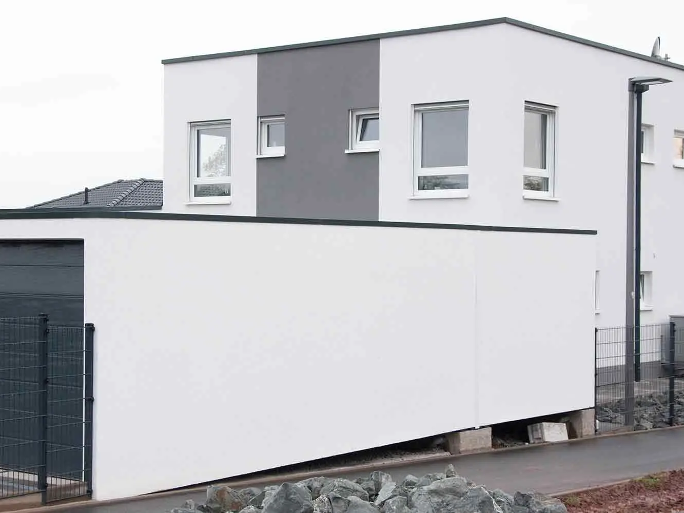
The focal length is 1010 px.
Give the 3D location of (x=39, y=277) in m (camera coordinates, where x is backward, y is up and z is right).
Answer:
(-9.62, -0.20, -2.90)

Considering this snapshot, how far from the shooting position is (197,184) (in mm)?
20676

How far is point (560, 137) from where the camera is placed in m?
18.0

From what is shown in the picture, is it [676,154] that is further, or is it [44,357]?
[676,154]

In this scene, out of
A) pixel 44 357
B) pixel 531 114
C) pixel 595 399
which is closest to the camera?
pixel 44 357

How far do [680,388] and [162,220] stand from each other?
1256 cm

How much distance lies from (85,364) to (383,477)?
2.79 m

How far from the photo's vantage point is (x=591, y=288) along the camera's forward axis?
1470 cm

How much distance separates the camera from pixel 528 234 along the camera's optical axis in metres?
13.6

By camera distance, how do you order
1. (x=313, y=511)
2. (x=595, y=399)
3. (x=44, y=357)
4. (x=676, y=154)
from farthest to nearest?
1. (x=676, y=154)
2. (x=595, y=399)
3. (x=44, y=357)
4. (x=313, y=511)

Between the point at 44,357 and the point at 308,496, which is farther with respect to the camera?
the point at 44,357

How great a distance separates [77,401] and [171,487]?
117 cm

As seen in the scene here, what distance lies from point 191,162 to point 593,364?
9.62 meters

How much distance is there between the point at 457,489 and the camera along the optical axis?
733cm

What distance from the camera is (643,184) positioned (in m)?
20.5

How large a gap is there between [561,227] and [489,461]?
698cm

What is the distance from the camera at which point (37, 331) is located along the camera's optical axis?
30.6ft

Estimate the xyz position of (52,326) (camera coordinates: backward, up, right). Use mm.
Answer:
(-9218, -640, -2669)

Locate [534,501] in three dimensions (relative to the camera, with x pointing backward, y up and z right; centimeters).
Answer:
(-775, -187, 147)

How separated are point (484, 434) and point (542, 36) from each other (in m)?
7.85

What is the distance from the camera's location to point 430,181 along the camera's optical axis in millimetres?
17485

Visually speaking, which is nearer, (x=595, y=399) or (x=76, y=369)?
(x=76, y=369)

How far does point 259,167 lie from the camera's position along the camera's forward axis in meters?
19.6
